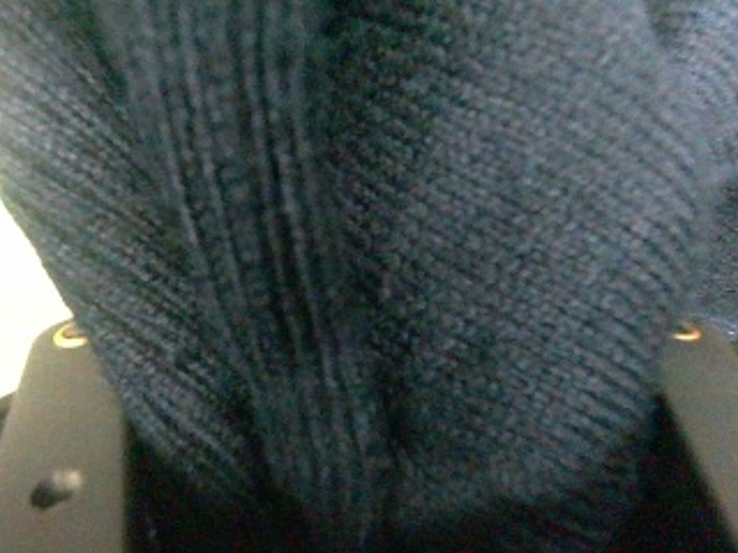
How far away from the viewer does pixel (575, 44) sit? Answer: About 59 millimetres
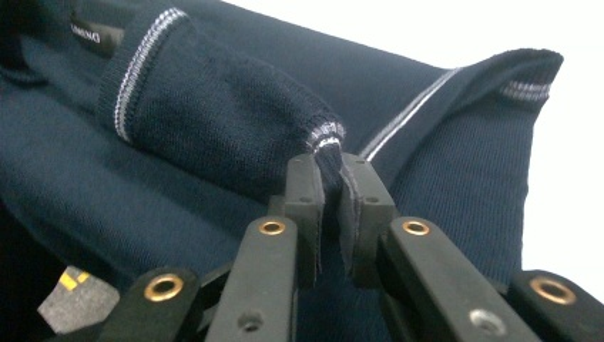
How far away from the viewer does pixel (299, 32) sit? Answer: About 258 millimetres
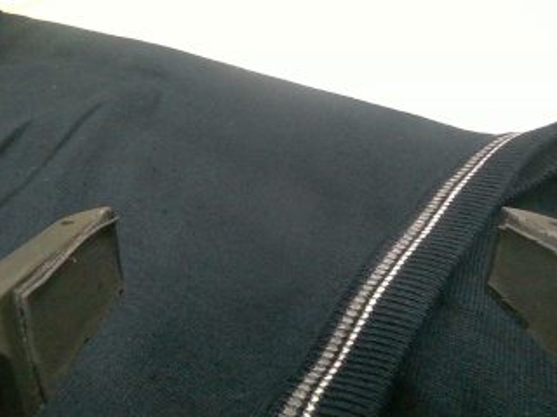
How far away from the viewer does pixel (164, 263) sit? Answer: About 148 millimetres
